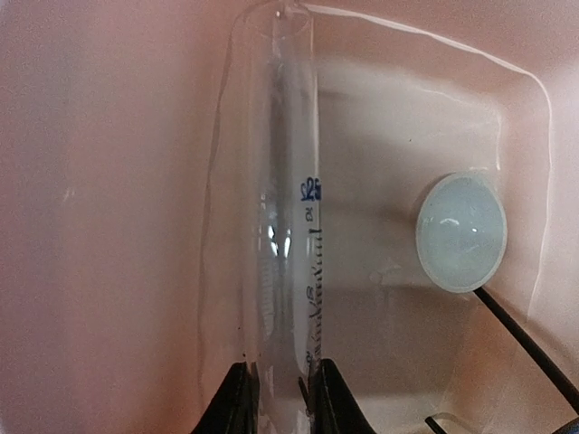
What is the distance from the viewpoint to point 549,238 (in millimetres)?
125

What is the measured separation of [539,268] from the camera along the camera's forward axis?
12.9 cm

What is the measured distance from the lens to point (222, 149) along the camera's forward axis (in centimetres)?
16.1

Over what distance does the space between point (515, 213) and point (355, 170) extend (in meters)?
0.104

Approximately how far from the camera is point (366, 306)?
0.172m

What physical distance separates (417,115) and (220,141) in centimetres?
11.4

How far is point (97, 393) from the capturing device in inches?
6.63

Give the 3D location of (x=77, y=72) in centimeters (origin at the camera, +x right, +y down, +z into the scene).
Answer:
(-12.9, -9.1, 15.1)

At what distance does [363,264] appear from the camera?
6.69 inches

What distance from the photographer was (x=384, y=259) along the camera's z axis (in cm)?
17.1

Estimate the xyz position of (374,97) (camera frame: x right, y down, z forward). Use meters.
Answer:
(0.052, -0.068, 0.162)

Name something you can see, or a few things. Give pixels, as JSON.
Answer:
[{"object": "clear graduated tube", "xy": [285, 181]}]

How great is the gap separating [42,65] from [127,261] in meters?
0.147

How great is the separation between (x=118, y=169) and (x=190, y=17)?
0.326ft

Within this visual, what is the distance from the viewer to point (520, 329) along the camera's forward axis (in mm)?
110

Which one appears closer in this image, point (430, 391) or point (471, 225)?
point (471, 225)
